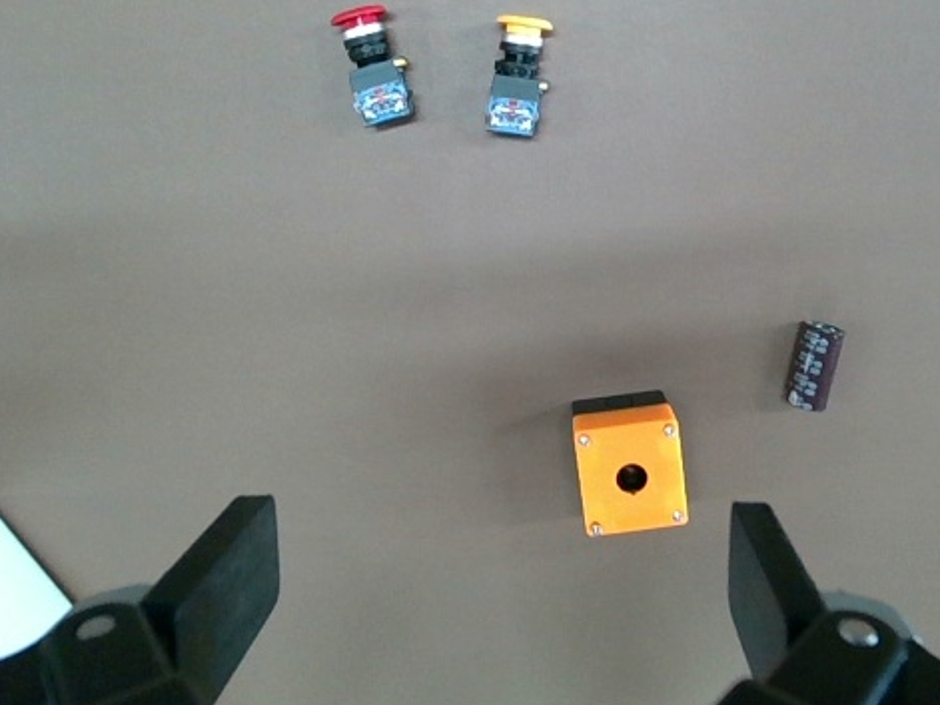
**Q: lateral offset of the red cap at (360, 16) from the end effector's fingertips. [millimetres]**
Left: 121 millimeters

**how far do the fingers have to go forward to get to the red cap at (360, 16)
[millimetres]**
About 378 millimeters

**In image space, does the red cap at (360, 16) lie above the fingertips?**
Yes

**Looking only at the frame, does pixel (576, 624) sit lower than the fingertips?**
Yes

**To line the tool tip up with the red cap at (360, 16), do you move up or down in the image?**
Up

